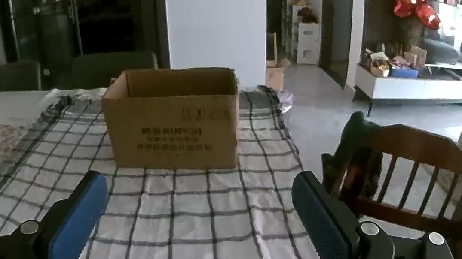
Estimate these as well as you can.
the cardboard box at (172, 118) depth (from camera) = 435 mm
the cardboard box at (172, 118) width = 228 mm
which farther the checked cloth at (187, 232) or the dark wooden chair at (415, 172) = the dark wooden chair
